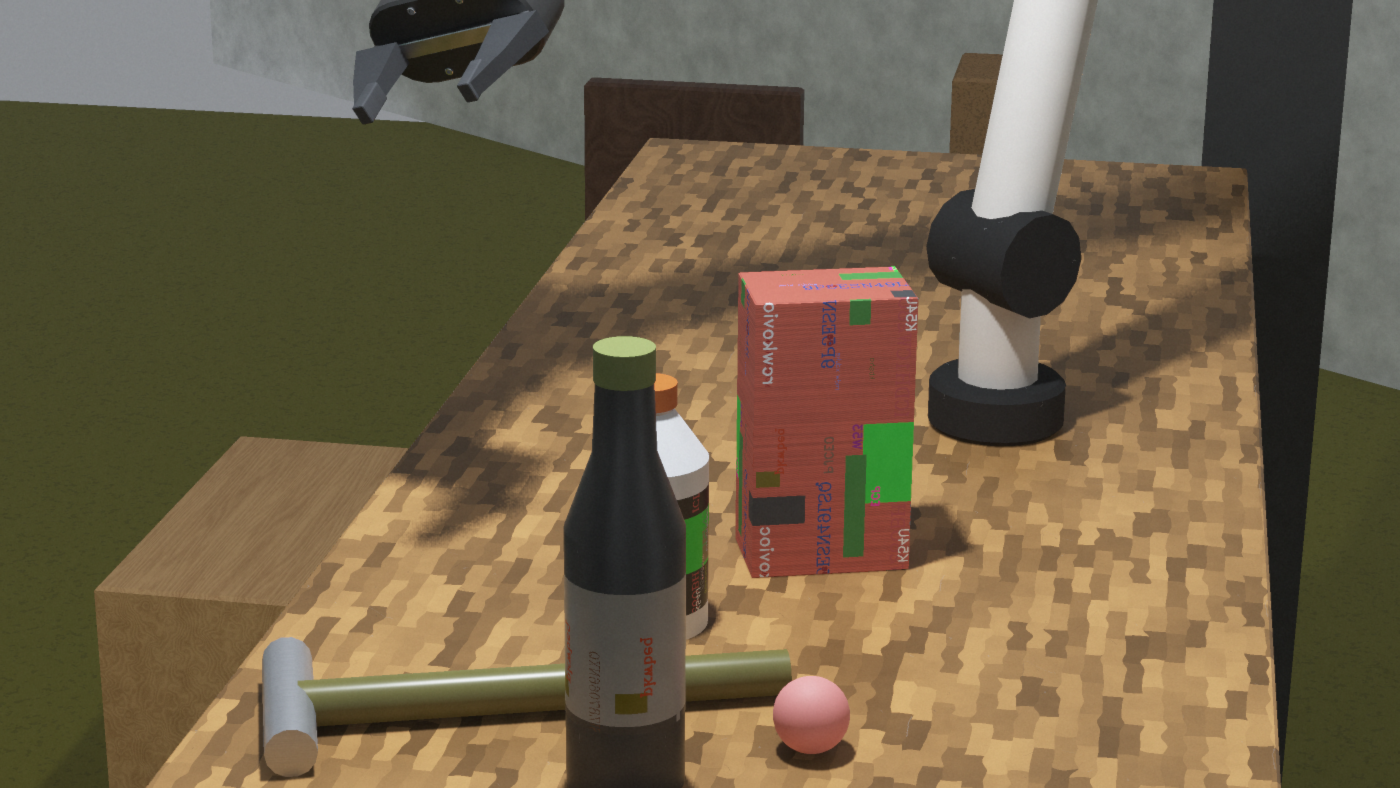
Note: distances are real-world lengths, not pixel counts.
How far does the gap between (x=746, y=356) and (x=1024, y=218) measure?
0.276 meters

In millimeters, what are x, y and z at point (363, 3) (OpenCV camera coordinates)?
(-784, -910, 6249)

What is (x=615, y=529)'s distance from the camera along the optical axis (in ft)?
4.202

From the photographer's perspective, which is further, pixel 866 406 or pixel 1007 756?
pixel 866 406

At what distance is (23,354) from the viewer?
464.4cm

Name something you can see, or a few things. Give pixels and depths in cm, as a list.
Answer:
- hammer (456, 694): 140.3 cm
- box (825, 420): 156.3 cm

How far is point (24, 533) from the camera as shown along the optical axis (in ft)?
12.802

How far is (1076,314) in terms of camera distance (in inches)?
81.30

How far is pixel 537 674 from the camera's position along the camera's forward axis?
1413 mm

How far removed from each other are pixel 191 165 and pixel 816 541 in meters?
4.429

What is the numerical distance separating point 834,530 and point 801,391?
91 mm

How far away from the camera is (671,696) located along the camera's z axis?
1.319 m

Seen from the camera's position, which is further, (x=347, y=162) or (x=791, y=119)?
(x=347, y=162)

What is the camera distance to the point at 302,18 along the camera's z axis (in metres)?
6.429

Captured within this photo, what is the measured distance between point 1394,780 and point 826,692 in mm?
2032

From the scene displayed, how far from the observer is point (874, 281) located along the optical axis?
5.161 ft

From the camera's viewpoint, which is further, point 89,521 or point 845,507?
point 89,521

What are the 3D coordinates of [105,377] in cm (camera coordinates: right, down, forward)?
(-100.6, -2.8, 453.6)
